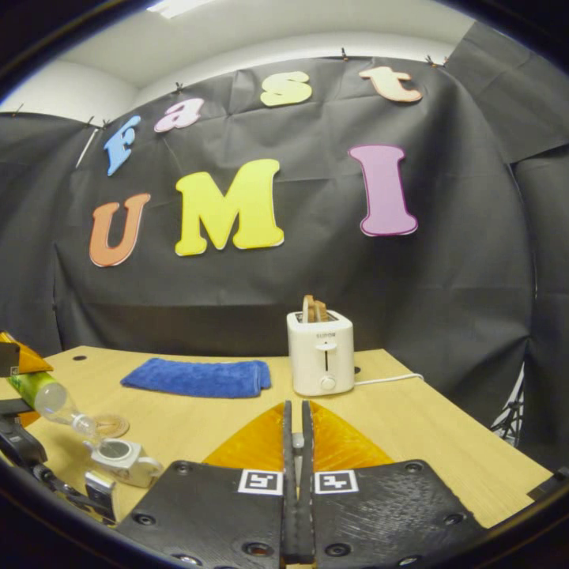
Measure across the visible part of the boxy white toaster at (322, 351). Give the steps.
True span ≈ 12.9 cm
Edges: (289, 355), (353, 349)
Span in pixels = √((353 − 289)² + (355 − 349)²) = 64 px
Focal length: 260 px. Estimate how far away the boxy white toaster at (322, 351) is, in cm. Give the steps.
Distance = focal length × true span ÷ span in pixels = 260 × 12.9 ÷ 64 = 52.4 cm
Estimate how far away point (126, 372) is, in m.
0.625
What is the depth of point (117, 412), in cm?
39.1
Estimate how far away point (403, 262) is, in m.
0.665
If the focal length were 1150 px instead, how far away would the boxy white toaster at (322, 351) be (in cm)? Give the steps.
Distance = focal length × true span ÷ span in pixels = 1150 × 12.9 ÷ 64 = 231.8 cm
